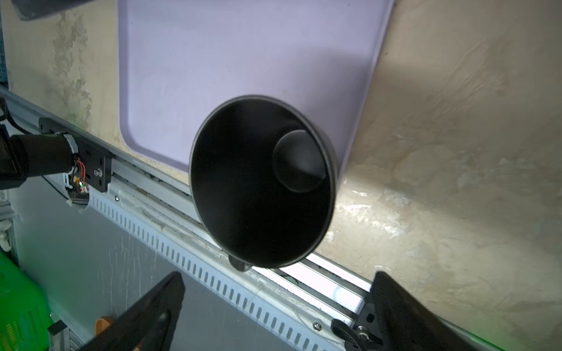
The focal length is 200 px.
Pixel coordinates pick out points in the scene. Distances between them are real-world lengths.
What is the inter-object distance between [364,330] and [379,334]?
15 mm

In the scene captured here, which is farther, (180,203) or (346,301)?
(180,203)

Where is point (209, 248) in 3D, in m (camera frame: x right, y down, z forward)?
(-0.094, 0.097, 0.272)

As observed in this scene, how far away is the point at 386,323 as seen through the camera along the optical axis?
84 mm

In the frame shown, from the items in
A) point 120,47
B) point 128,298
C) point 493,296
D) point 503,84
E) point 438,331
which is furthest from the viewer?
point 128,298

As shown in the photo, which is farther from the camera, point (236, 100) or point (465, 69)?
point (465, 69)

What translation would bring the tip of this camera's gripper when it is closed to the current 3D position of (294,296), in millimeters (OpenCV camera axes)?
(21, 84, 136)

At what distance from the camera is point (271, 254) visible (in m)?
0.117

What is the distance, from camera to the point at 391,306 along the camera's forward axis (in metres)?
0.080

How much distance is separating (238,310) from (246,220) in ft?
0.628

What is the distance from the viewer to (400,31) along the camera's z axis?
0.153 meters

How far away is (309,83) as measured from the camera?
0.181 m

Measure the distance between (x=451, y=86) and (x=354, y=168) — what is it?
0.294 feet

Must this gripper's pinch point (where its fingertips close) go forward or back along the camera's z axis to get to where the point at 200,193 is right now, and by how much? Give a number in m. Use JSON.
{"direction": "forward", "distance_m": 0.031}

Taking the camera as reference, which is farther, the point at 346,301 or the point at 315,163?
the point at 346,301

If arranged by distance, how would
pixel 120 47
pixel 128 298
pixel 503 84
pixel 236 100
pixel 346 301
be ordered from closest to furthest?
pixel 236 100 → pixel 503 84 → pixel 346 301 → pixel 120 47 → pixel 128 298

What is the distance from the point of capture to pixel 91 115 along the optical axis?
32.3cm

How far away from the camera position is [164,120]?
0.259 meters

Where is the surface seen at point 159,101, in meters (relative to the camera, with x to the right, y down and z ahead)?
(-0.154, -0.087, 0.256)

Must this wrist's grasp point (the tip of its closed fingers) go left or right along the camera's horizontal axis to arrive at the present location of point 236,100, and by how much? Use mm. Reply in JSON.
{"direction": "left", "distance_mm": 19}

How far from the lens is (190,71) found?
230 mm

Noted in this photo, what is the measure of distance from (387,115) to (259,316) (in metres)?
0.262

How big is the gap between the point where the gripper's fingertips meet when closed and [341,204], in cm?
12.0

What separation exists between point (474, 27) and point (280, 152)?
0.166 metres

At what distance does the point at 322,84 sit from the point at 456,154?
11.8cm

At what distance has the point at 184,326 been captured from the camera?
32.1cm

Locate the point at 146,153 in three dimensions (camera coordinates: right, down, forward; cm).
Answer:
(-18.1, -2.5, 27.4)
